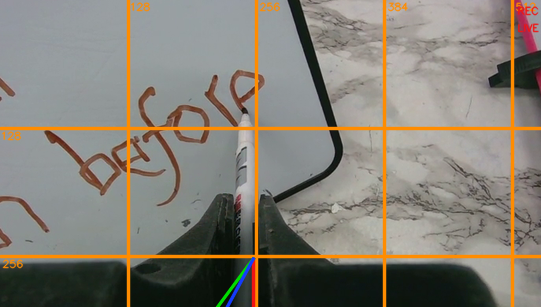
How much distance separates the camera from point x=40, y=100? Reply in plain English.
About 16.0 centimetres from the camera.

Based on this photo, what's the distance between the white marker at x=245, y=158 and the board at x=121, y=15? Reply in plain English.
Approximately 8.5 centimetres.

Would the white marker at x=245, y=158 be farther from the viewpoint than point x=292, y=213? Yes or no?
No.

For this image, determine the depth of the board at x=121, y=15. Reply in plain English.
About 15.2 centimetres.

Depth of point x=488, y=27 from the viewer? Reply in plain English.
Close to 29.9 centimetres.

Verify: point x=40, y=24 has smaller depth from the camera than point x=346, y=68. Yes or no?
Yes.

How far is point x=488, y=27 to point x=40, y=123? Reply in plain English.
It's about 34.2 centimetres.

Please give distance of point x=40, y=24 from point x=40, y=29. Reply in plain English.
0.2 centimetres or so.

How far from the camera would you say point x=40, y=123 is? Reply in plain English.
16.6 centimetres from the camera.

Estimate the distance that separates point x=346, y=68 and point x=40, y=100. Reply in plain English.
Roughly 22.7 centimetres.

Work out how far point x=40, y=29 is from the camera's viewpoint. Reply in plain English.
Close to 14.5 centimetres.

